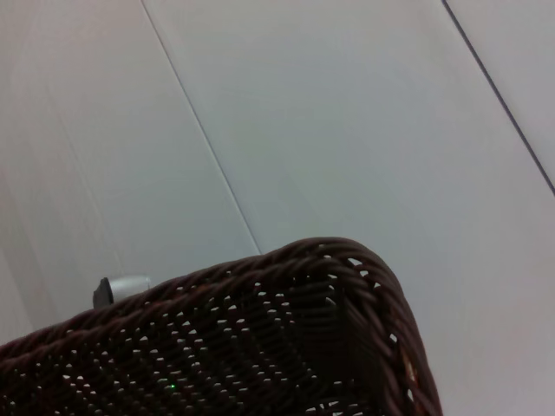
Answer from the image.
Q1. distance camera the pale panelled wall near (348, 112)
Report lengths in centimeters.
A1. 61.7 cm

